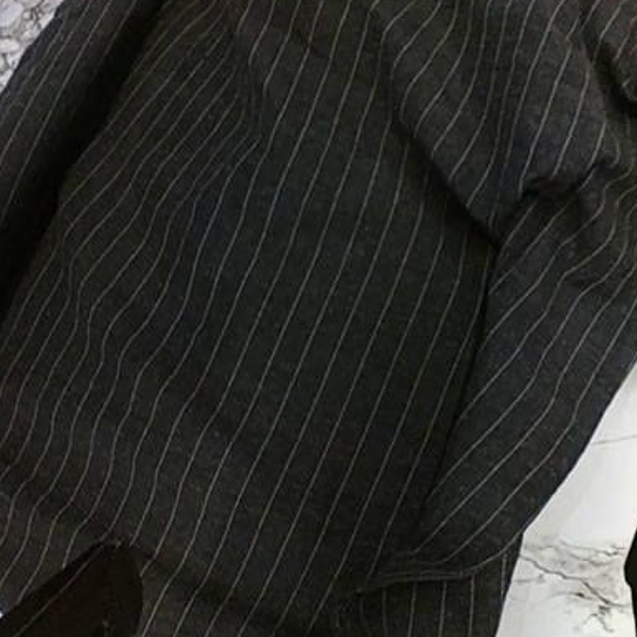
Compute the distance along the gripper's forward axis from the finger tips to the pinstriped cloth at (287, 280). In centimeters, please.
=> 15.1 cm.
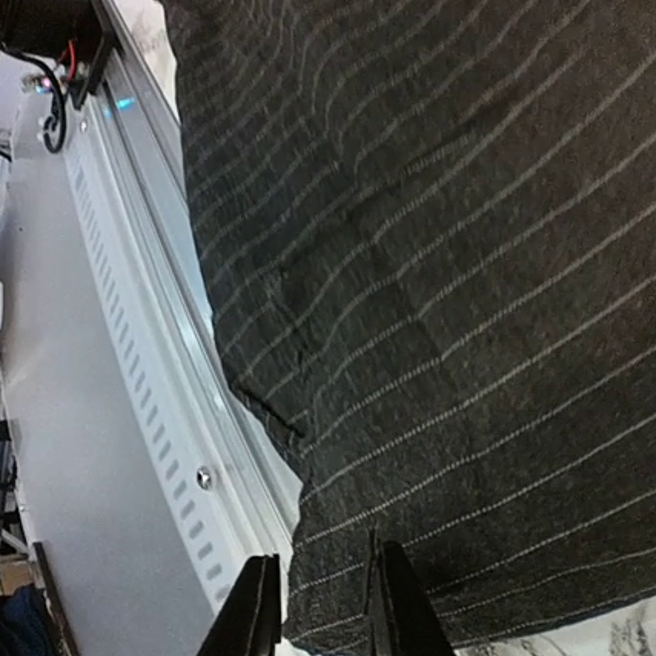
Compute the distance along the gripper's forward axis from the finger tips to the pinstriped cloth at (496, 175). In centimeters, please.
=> 4.9 cm.
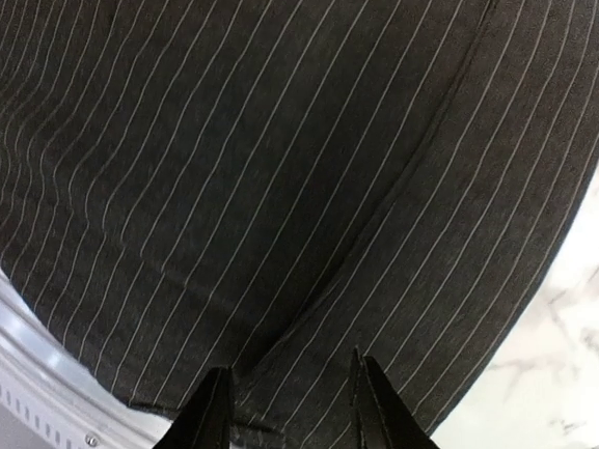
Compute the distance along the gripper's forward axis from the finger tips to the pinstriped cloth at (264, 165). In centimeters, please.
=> 6.9 cm.
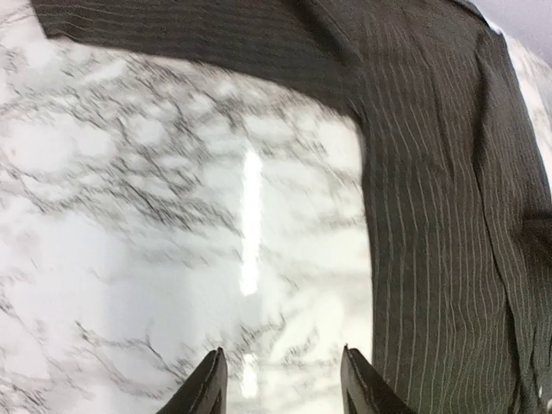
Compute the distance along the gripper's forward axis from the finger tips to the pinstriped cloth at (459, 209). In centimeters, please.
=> 16.4 cm.
